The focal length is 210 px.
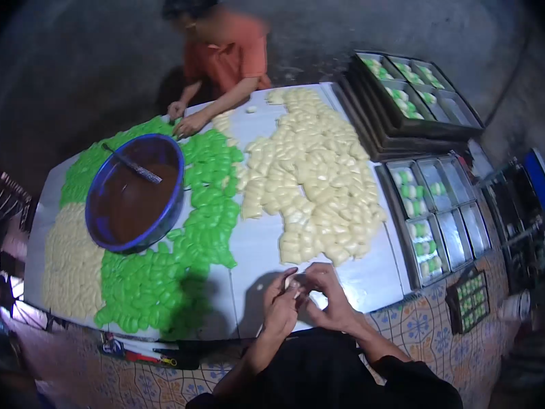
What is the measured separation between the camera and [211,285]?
1.761ft

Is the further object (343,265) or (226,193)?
(226,193)

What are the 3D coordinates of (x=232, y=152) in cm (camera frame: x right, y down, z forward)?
(-14.2, -18.4, 72.0)

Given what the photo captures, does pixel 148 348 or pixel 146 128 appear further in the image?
pixel 146 128

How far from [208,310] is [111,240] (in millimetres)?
358

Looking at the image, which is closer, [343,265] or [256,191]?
[343,265]

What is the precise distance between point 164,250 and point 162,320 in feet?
0.73

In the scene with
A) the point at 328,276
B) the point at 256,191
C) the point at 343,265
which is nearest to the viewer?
the point at 328,276

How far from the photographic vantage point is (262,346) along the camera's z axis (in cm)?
31.1

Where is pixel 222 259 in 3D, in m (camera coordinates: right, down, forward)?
(-0.141, 0.157, 0.572)

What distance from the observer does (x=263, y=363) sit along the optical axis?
1.017ft

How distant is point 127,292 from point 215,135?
658mm

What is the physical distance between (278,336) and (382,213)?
49.3 centimetres

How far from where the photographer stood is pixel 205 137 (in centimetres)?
76.6

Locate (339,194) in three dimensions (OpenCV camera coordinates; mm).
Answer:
(211, -33, 637)

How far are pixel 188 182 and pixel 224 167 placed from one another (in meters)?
0.14

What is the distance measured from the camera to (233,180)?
2.232 ft

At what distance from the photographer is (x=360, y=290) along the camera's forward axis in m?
0.52

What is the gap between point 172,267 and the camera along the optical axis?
552 millimetres

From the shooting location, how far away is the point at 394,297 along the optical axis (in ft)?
1.62

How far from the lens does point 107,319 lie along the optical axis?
0.47 meters

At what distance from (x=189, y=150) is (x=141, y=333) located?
0.69 meters

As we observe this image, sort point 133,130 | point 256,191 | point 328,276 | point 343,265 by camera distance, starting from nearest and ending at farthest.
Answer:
1. point 328,276
2. point 343,265
3. point 256,191
4. point 133,130
